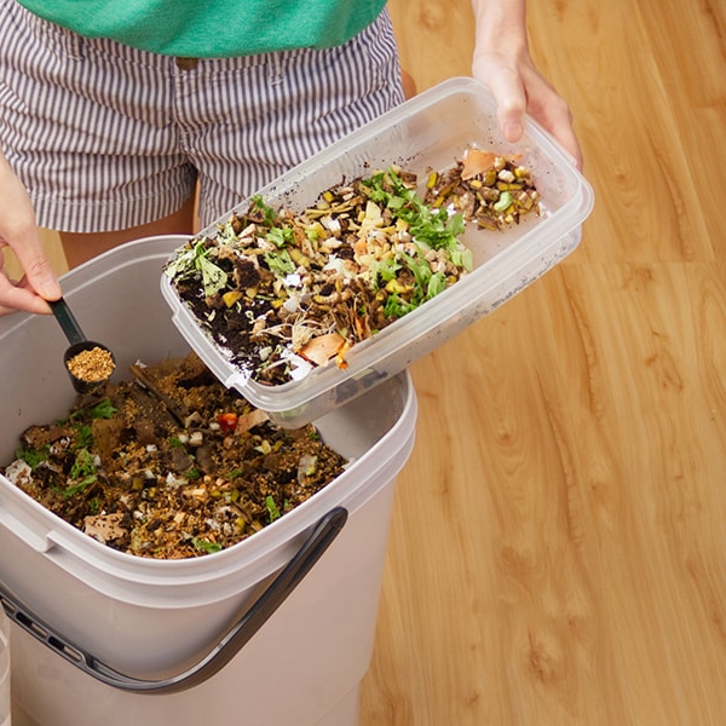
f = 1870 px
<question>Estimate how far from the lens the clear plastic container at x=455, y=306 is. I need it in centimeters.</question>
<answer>126 cm</answer>
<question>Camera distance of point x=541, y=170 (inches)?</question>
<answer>53 in</answer>
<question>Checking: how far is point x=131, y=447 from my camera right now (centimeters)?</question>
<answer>139 cm</answer>
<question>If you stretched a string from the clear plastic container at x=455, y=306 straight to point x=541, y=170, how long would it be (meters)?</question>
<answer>0.15 m</answer>
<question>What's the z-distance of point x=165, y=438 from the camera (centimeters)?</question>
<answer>139 cm</answer>
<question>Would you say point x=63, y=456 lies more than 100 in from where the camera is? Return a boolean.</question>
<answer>False</answer>
